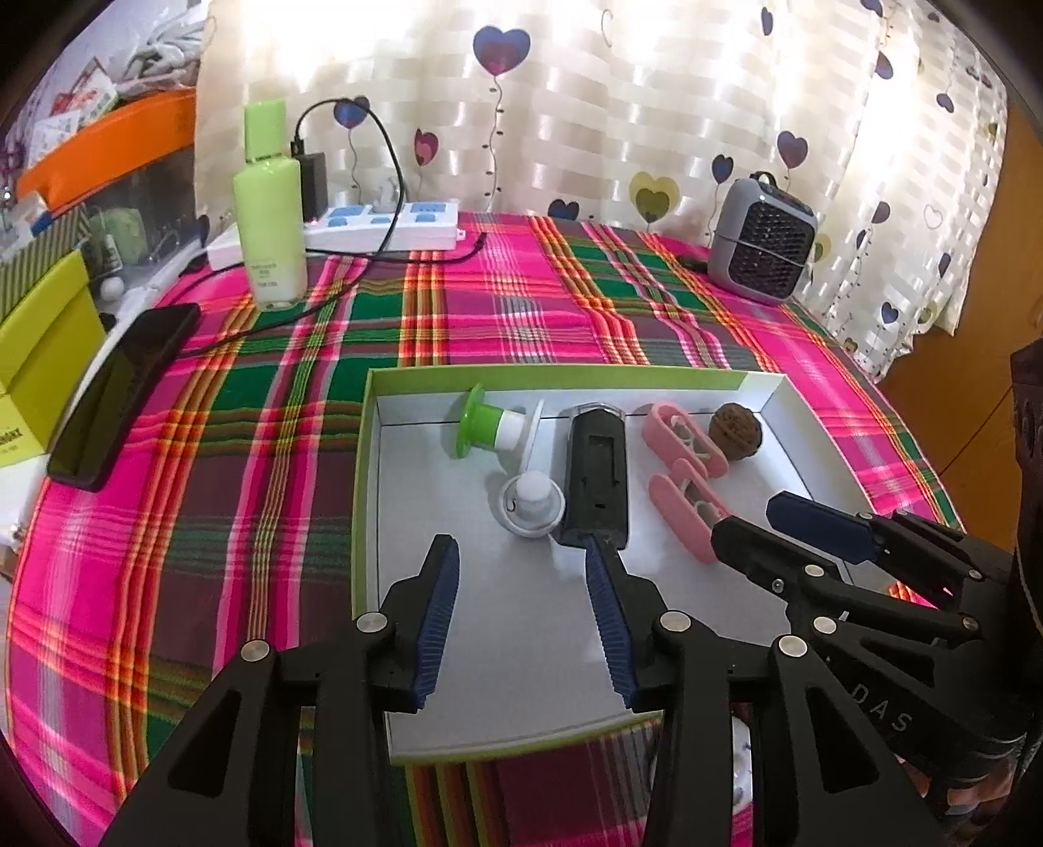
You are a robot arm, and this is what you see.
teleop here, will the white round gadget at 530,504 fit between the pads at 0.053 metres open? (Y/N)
Y
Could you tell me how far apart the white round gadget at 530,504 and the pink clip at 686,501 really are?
Just about 0.069 metres.
